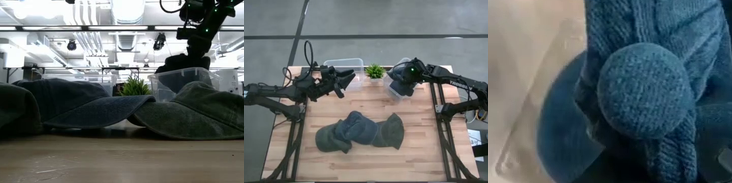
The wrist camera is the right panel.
### Is the spot at pixel x=705, y=155 further away from the camera than the spot at pixel x=504, y=69? Answer yes or no.
no

### The spot at pixel x=683, y=162: less than 0.03 meters from camera? Answer yes or no.
no

### Based on this photo, what's the distance between the spot at pixel x=683, y=162 and the spot at pixel x=504, y=69, in meters? Roughly is fine. Leave out the unit.
0.23

### How far from the camera would you say the spot at pixel x=620, y=19 is, in meters? Roughly is fine. Leave out the unit.
0.08

### How far away from the viewer does the spot at pixel x=618, y=135 sit, in meters? Roughly is fine. Leave out the unit.
0.07

### depth from camera for the spot at pixel x=597, y=13
Give it in meters. Roughly is fine. Leave out the unit.
0.08

### Find the distance between the spot at pixel x=655, y=18 and the camera. Give it in meters. Roughly is fine. Leave out the unit.
0.08

